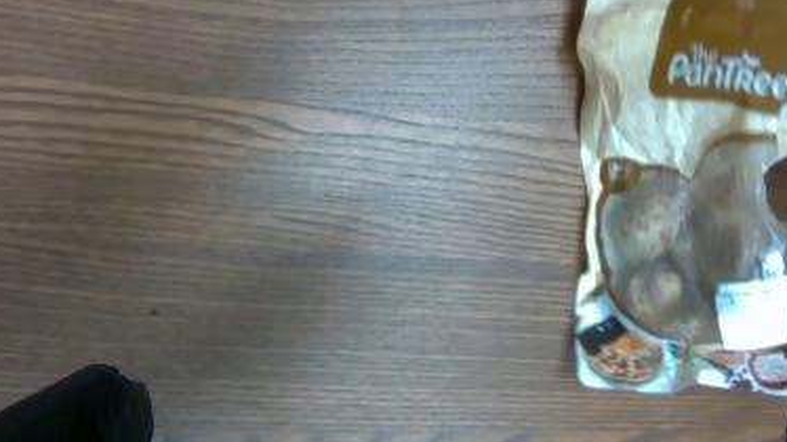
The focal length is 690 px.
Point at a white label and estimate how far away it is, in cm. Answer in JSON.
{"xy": [779, 310], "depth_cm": 33.3}
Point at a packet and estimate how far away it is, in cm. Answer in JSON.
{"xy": [741, 70], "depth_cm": 32.6}
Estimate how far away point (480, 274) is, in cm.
35.9
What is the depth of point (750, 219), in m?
0.34
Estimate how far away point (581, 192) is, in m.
0.37
